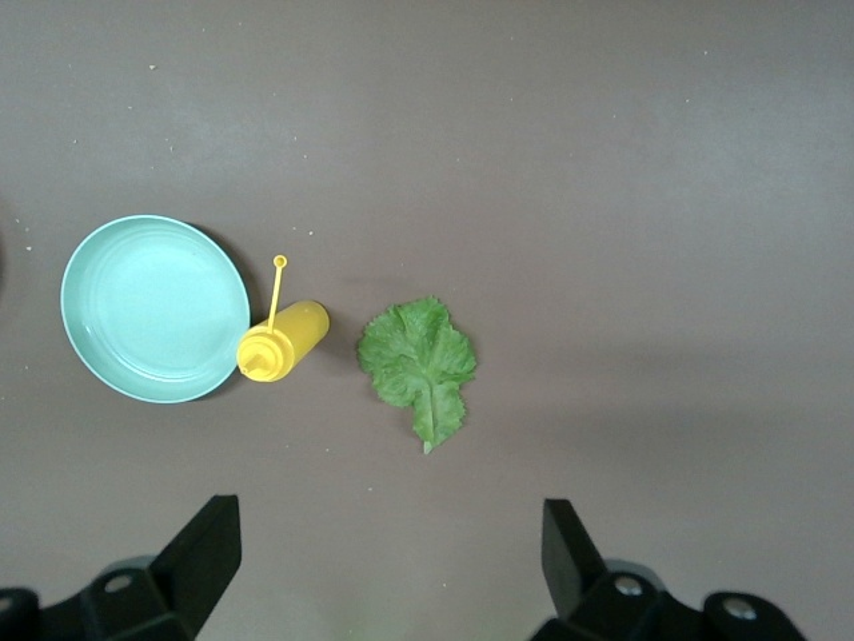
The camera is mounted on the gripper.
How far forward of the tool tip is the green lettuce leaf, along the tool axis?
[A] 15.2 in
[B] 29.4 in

[A]

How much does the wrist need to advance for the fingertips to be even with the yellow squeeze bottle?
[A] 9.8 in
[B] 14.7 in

[A]

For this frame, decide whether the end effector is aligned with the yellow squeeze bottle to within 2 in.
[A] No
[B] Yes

[A]

